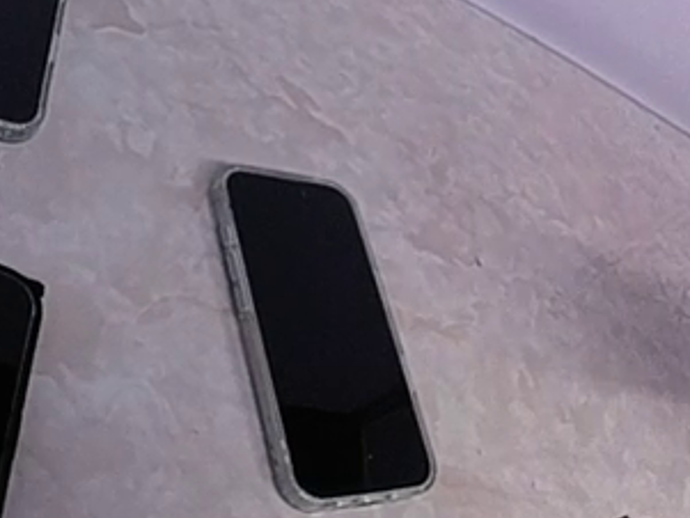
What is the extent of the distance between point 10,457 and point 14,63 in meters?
0.164

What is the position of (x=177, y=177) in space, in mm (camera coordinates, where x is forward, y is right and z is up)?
(341, -71, 35)

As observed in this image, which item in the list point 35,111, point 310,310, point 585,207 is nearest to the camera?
point 35,111

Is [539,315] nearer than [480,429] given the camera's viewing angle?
No

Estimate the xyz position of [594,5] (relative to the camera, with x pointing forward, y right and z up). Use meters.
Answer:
(0.711, 0.238, 0.231)

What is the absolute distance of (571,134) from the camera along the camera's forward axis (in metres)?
0.626

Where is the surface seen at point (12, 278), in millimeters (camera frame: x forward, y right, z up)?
(252, -109, -8)

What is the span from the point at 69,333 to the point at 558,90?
0.504 m

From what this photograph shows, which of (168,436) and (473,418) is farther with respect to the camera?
(473,418)

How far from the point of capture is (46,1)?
0.330 meters

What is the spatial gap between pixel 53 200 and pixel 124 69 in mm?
89

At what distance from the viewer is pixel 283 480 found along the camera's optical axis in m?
0.289

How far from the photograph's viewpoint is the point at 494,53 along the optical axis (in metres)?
0.616

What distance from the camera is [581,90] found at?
69.3cm

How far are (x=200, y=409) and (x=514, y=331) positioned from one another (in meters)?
0.205

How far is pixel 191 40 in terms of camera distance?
39.6 centimetres

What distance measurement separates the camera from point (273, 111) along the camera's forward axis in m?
0.406

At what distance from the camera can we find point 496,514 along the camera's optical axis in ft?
1.156

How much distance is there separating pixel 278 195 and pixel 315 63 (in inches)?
5.02

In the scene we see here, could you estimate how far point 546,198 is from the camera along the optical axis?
0.536m

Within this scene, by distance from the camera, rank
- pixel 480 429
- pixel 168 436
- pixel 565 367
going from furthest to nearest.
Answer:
pixel 565 367 > pixel 480 429 > pixel 168 436

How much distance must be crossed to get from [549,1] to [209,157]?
18.18 inches

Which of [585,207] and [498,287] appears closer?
[498,287]
